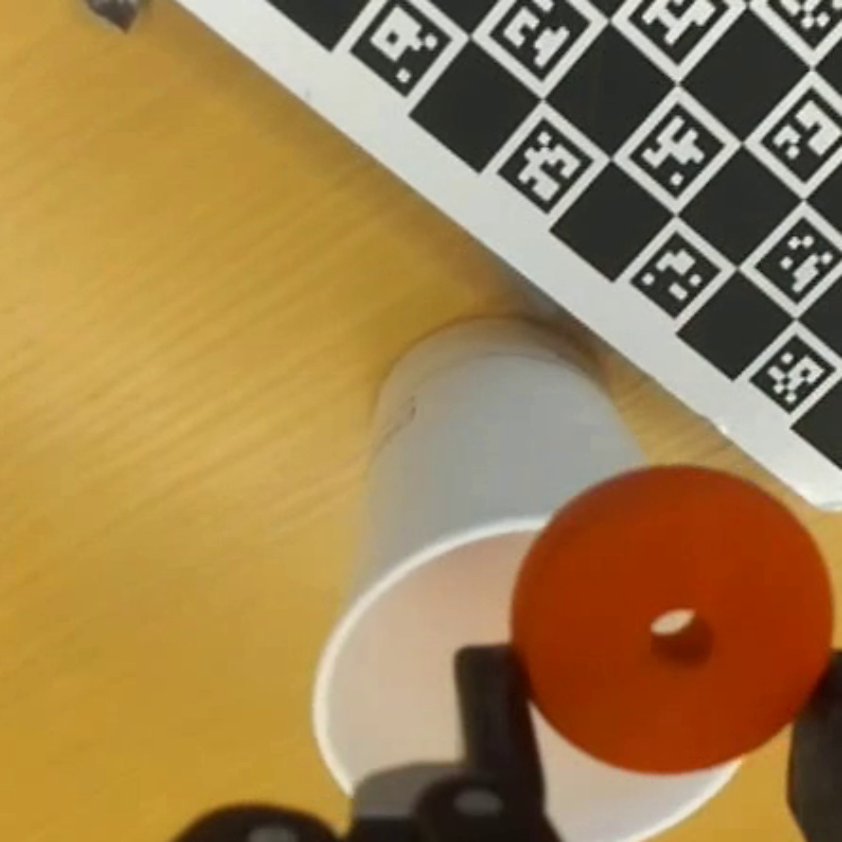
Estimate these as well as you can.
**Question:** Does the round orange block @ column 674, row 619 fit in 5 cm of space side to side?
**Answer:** yes

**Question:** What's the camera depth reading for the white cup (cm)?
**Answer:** around 27.4 cm

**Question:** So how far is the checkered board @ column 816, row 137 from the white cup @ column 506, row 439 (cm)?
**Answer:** around 9.7 cm

